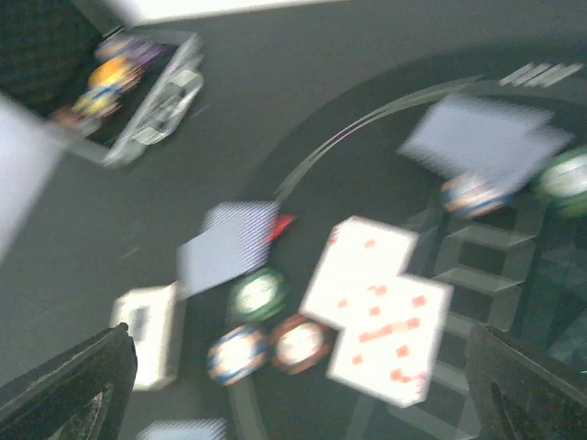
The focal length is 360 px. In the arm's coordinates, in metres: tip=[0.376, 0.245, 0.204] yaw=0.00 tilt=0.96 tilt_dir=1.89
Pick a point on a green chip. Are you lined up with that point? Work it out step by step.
Green chip: pixel (258, 297)
Going straight down, the gripper lands at: (411, 373)
Error right in the picture ≈ -0.119 m
Error up in the picture ≈ 0.063 m
Picture right, in the arm's axes = (cos(yaw), sin(yaw)) = (cos(0.00), sin(0.00)) = (1.000, 0.000)
Picture up, in the arm's axes = (-sin(yaw), cos(yaw)) = (0.000, 1.000)
Move = error right × picture right + error up × picture up = -0.119 × (1.000, 0.000) + 0.063 × (0.000, 1.000) = (-0.119, 0.063) m
Target = tip + move = (0.376, 0.245) + (-0.119, 0.063) = (0.257, 0.308) m
Distance to move = √((-0.119)² + 0.063²) = 0.135 m
Lined up (within 0.02 m)? 0.135 ≥ 0.02, so no
